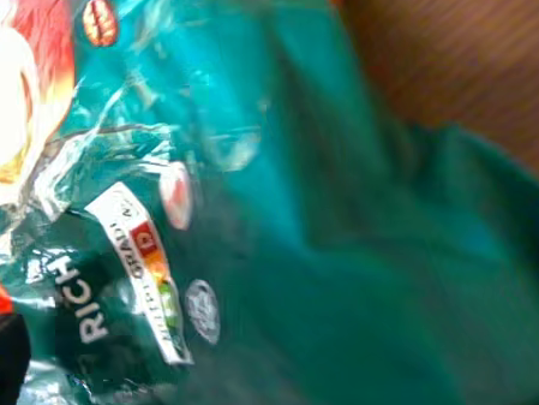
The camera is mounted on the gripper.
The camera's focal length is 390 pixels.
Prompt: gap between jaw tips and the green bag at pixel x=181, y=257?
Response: Approximately 28 mm.

